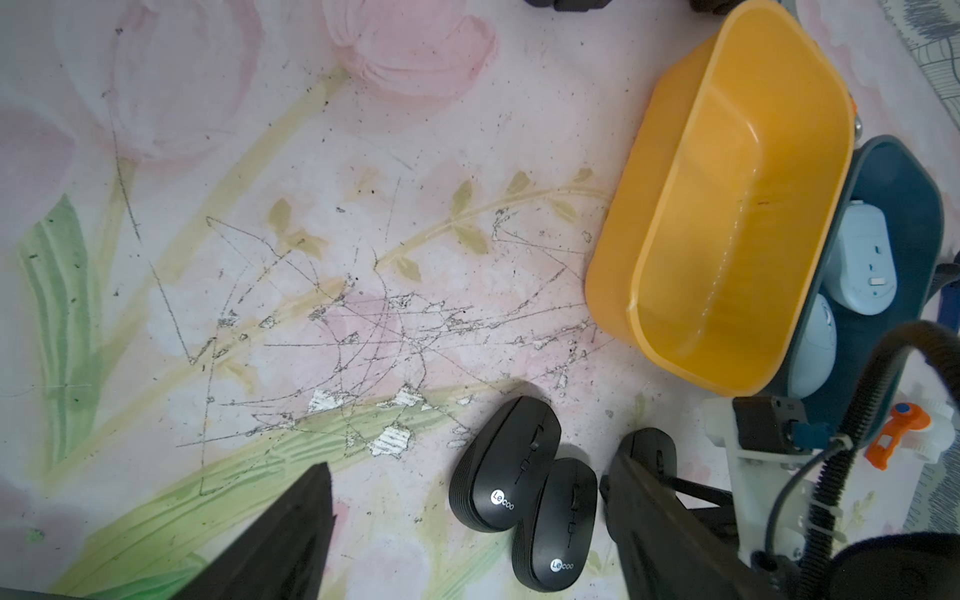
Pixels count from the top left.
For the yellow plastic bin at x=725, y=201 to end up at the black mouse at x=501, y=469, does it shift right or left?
left
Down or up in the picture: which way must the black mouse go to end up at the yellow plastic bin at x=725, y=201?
up
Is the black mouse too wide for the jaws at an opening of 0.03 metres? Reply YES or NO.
YES
